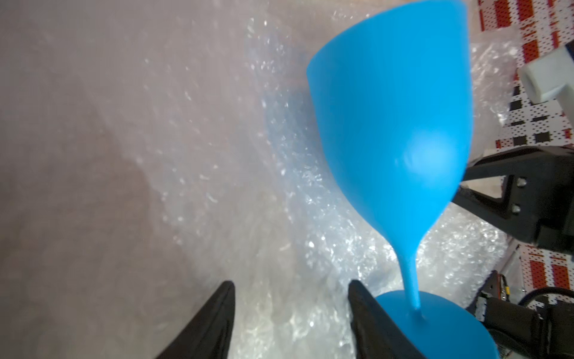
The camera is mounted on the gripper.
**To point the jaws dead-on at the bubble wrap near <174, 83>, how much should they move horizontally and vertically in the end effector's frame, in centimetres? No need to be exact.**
Left: 7 cm, then up: 8 cm.

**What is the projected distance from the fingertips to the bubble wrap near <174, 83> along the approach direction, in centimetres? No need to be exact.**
7 cm.

